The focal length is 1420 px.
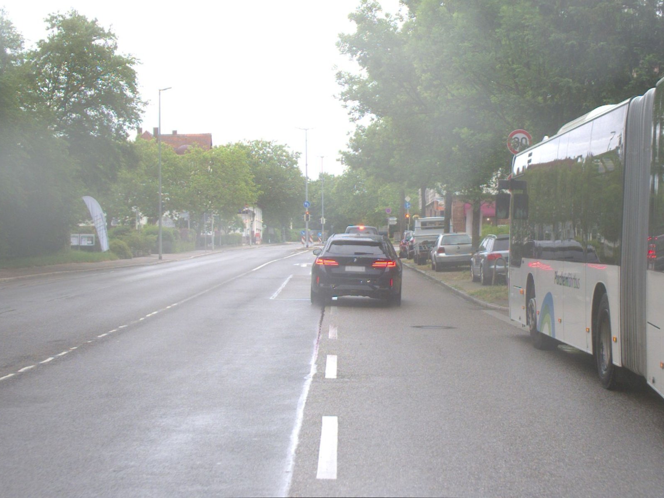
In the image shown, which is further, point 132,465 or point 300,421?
point 300,421

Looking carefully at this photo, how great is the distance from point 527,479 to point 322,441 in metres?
1.80

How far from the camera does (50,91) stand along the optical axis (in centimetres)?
6604

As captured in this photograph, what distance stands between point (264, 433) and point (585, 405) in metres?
3.55

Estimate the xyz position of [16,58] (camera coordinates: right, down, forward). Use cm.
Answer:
(-1358, -815, 6114)

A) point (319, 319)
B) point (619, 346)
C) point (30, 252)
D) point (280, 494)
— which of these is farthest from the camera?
point (30, 252)

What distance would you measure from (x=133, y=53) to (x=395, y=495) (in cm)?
6778

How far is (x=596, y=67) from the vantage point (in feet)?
95.3

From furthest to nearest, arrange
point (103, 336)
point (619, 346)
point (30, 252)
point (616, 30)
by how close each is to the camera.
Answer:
point (30, 252), point (616, 30), point (103, 336), point (619, 346)

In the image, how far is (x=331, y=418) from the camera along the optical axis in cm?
1119

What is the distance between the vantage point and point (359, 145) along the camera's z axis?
71.9 metres

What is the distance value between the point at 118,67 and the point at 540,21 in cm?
4691

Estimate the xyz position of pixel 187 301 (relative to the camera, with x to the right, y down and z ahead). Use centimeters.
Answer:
(-300, 109, 2963)

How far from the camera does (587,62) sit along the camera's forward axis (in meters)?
28.6

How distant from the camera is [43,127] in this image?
6318cm

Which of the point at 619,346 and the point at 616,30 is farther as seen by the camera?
the point at 616,30

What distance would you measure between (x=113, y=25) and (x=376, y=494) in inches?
2589

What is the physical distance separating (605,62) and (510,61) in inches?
191

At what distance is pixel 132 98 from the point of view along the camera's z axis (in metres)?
71.0

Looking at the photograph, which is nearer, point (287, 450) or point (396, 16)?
point (287, 450)

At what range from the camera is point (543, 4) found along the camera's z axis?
98.9 ft

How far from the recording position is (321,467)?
8894 mm

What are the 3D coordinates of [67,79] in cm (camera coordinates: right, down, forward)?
(-1298, -829, 6982)
